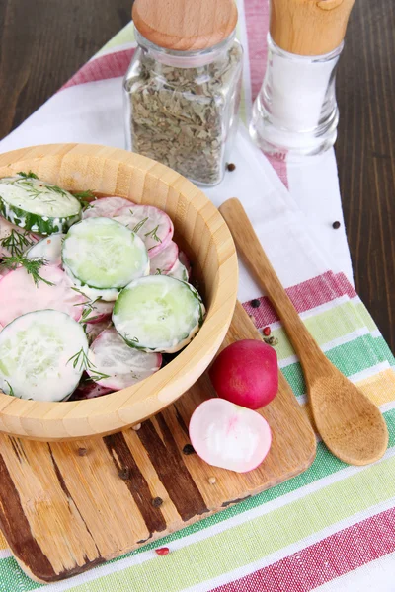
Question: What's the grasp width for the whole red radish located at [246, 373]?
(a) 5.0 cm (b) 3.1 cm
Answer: (b)

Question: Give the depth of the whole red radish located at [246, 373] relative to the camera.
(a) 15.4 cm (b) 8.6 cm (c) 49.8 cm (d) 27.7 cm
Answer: (c)

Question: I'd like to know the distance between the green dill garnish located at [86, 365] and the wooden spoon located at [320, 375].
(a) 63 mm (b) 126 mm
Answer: (b)

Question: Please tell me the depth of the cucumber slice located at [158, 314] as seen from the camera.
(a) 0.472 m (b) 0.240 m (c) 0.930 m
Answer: (a)

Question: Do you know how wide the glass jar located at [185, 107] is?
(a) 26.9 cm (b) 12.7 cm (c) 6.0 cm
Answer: (c)

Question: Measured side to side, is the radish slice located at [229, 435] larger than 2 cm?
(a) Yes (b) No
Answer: (a)

